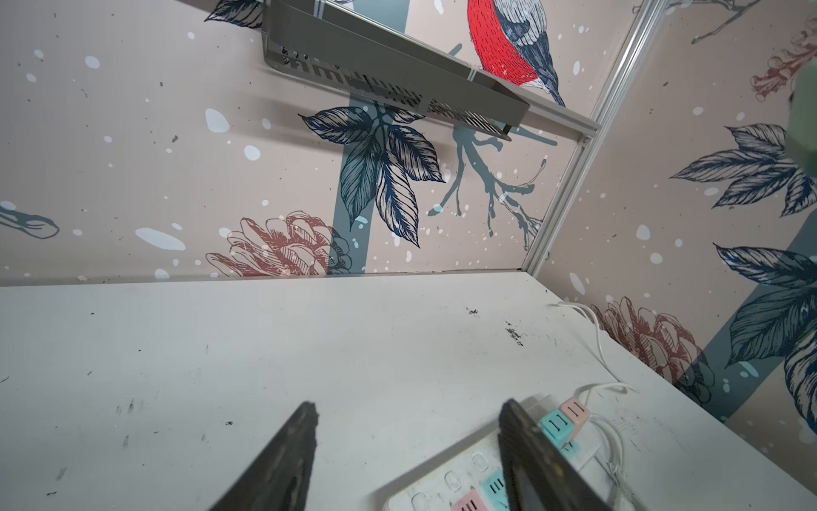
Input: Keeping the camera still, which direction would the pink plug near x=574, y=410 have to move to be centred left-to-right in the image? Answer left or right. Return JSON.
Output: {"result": "left"}
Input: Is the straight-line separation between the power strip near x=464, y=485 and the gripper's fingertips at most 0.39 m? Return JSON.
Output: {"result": true}
